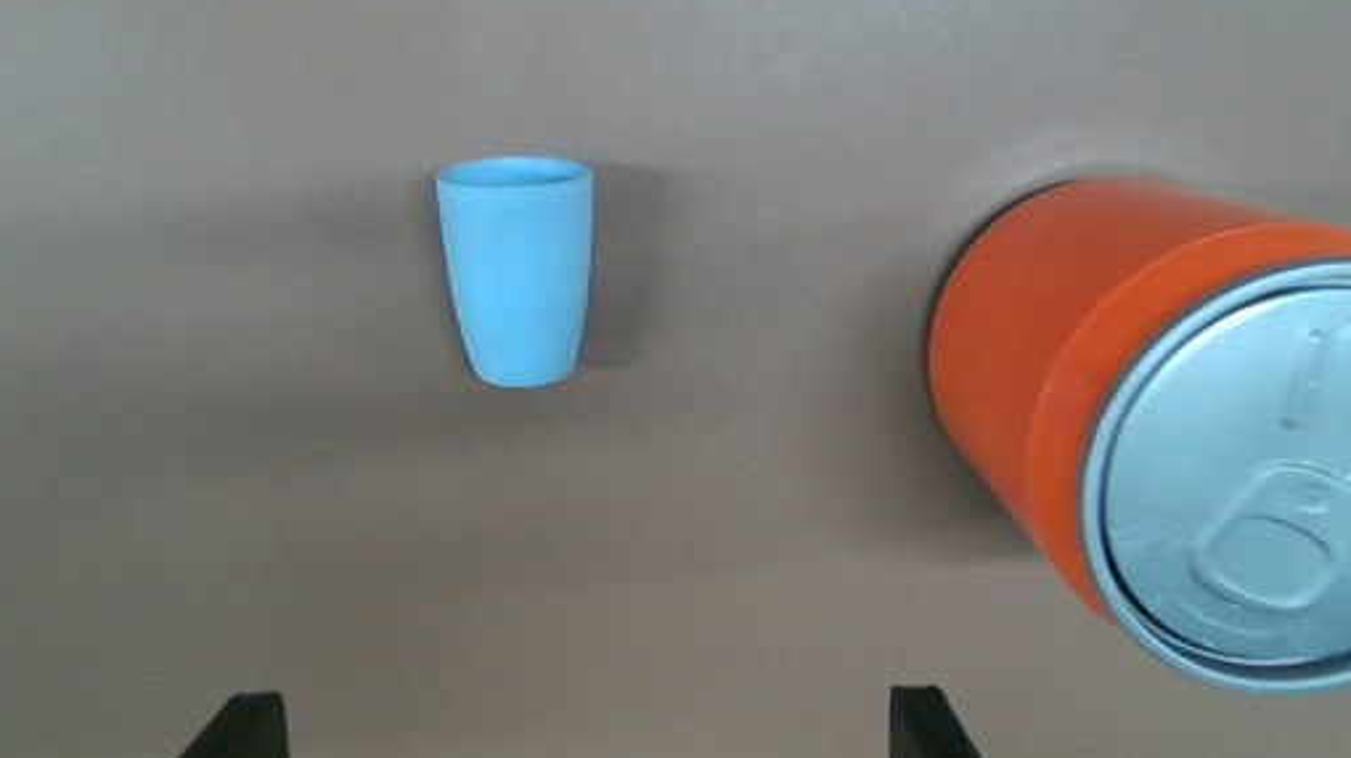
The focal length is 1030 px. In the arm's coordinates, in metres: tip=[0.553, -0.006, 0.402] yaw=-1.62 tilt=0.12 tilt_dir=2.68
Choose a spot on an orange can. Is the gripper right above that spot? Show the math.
Orange can: pixel (1230, 406)
Spot straight below the gripper: (666, 275)
Error right in the picture ≈ 0.203 m
Error up in the picture ≈ -0.013 m
Picture right, in the arm's axes = (cos(yaw), sin(yaw)) = (cos(-1.62), sin(-1.62)) = (-0.049, -0.999)
Picture up, in the arm's axes = (-sin(yaw), cos(yaw)) = (0.999, -0.049)
Move = error right × picture right + error up × picture up = 0.203 × (-0.049, -0.999) + (-0.013) × (0.999, -0.049) = (-0.023, -0.202) m
Target = tip + move = (0.553, -0.006) + (-0.023, -0.202) = (0.530, -0.208) m
Distance to move = √((-0.023)² + (-0.202)²) = 0.203 m
Lined up (within 0.02 m)? 0.203 ≥ 0.02, so no
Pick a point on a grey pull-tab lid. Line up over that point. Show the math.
Grey pull-tab lid: pixel (1291, 494)
Spot straight below the gripper: (666, 275)
Error right in the picture ≈ 0.228 m
Error up in the picture ≈ -0.046 m
Picture right, in the arm's axes = (cos(yaw), sin(yaw)) = (cos(-1.62), sin(-1.62)) = (-0.049, -0.999)
Picture up, in the arm's axes = (-sin(yaw), cos(yaw)) = (0.999, -0.049)
Move = error right × picture right + error up × picture up = 0.228 × (-0.049, -0.999) + (-0.046) × (0.999, -0.049) = (-0.057, -0.226) m
Target = tip + move = (0.553, -0.006) + (-0.057, -0.226) = (0.496, -0.232) m
Distance to move = √((-0.057)² + (-0.226)²) = 0.233 m
Already lined up (within 0.02 m)? 0.233 ≥ 0.02, so no
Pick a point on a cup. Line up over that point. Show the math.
Cup: pixel (512, 210)
Spot straight below the gripper: (666, 275)
Error right in the picture ≈ -0.070 m
Error up in the picture ≈ 0.043 m
Picture right, in the arm's axes = (cos(yaw), sin(yaw)) = (cos(-1.62), sin(-1.62)) = (-0.049, -0.999)
Picture up, in the arm's axes = (-sin(yaw), cos(yaw)) = (0.999, -0.049)
Move = error right × picture right + error up × picture up = -0.070 × (-0.049, -0.999) + 0.043 × (0.999, -0.049) = (0.046, 0.068) m
Target = tip + move = (0.553, -0.006) + (0.046, 0.068) = (0.599, 0.062) m
Distance to move = √(0.046² + 0.068²) = 0.082 m
Already lined up (within 0.02 m)? 0.082 ≥ 0.02, so no
